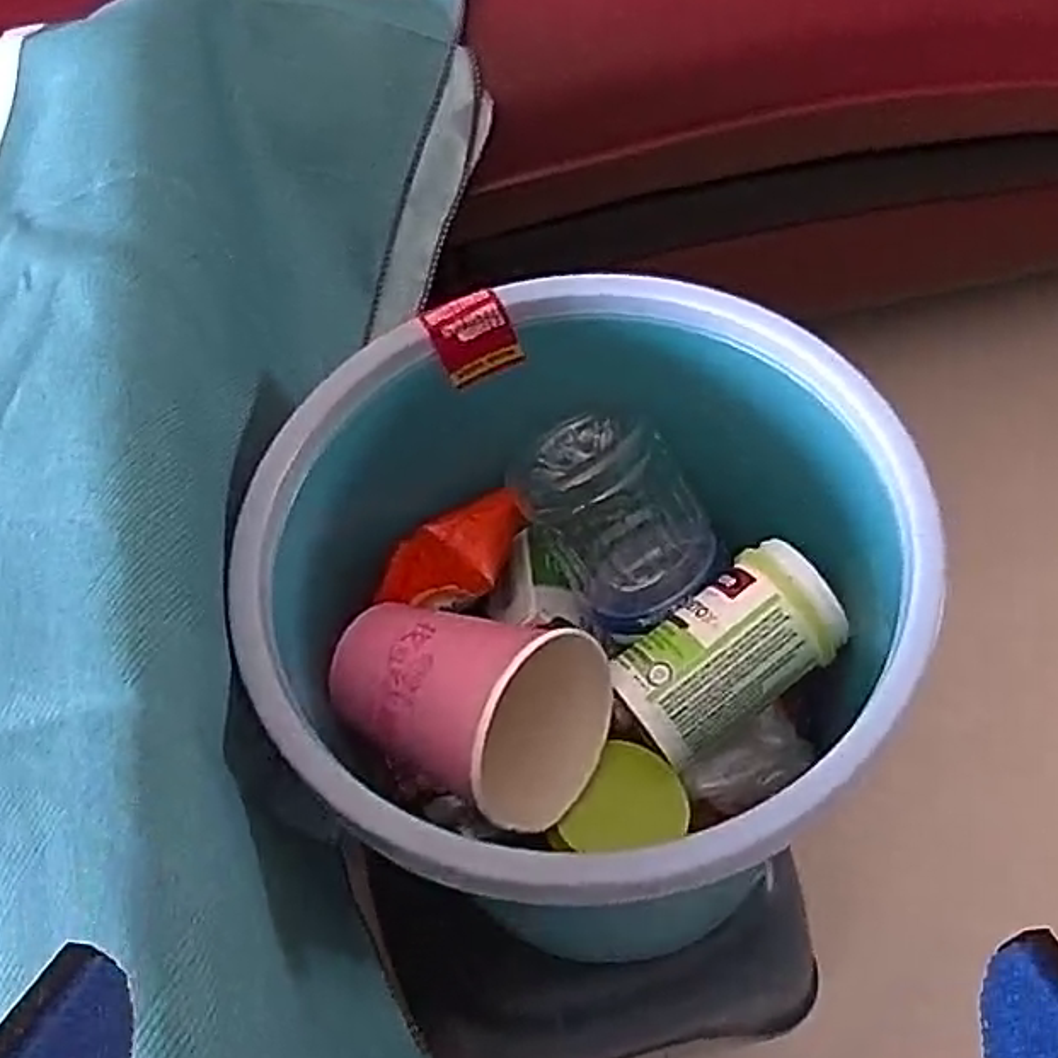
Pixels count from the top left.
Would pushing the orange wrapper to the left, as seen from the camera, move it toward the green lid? No.
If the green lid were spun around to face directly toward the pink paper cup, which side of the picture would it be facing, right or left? Left.
